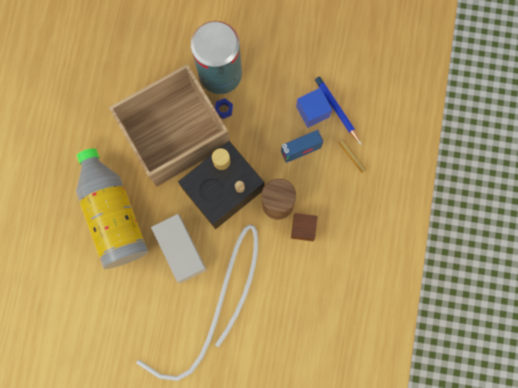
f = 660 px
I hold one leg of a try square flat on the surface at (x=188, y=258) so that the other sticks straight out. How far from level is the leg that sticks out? 90°
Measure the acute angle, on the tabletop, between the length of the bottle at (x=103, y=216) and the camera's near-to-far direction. 20°
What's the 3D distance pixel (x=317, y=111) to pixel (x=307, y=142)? 5 centimetres
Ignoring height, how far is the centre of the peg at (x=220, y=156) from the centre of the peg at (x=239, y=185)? 5 centimetres
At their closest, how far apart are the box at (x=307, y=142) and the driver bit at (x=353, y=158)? 3 centimetres
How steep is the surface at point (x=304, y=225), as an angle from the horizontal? 0°
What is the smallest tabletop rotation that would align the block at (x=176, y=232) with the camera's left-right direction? 63°
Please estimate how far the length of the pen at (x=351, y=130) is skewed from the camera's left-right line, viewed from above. 59°
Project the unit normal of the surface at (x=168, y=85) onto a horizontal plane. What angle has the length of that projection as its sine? 90°
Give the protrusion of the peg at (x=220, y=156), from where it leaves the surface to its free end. 3 centimetres
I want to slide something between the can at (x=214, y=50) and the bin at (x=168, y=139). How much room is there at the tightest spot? 1 centimetre
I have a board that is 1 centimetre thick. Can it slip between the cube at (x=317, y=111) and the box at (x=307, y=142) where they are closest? Yes
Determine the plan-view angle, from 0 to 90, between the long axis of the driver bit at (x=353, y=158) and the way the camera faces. 35°
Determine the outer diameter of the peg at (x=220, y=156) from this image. 2 centimetres
